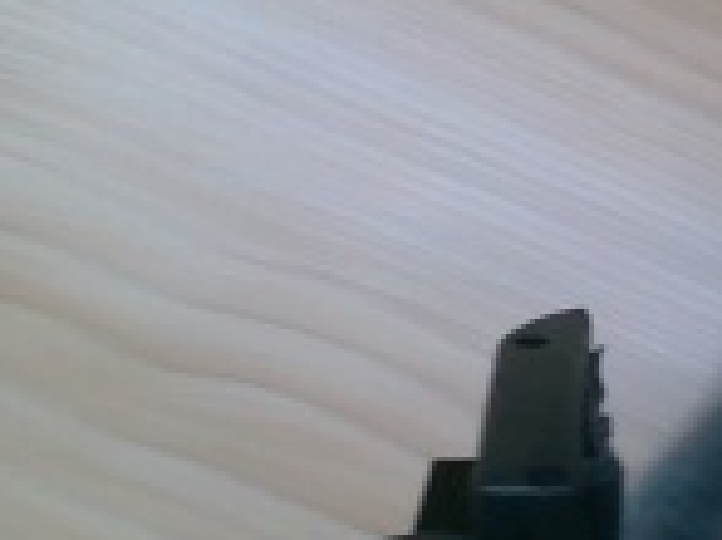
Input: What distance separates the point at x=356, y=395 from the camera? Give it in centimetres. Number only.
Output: 22.3
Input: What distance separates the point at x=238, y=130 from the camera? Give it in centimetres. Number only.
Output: 24.9
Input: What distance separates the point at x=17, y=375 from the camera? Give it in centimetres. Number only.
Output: 23.2
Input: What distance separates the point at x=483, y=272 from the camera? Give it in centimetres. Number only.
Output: 23.0
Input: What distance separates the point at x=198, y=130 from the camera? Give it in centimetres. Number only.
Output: 25.0
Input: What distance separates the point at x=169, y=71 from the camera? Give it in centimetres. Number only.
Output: 25.7
